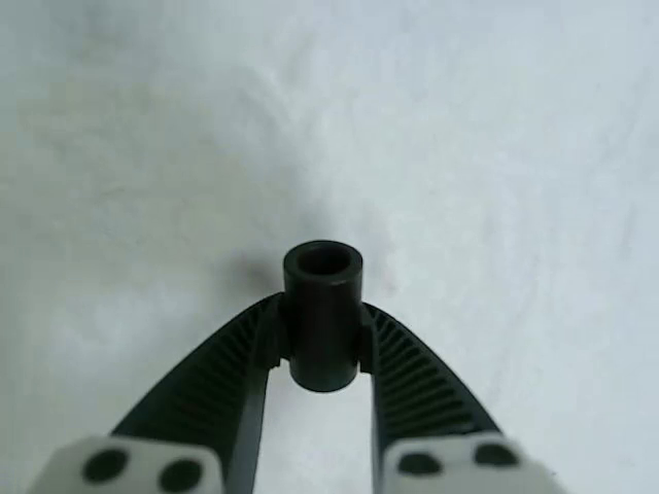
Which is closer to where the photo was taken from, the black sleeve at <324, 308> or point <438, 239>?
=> black sleeve at <324, 308>
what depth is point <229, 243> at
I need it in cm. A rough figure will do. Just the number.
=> 14
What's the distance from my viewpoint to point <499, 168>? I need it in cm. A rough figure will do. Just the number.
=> 14
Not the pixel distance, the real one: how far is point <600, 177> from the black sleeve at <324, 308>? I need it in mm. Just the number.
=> 94
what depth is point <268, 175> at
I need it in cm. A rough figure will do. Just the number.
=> 13
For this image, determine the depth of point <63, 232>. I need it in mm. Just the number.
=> 134
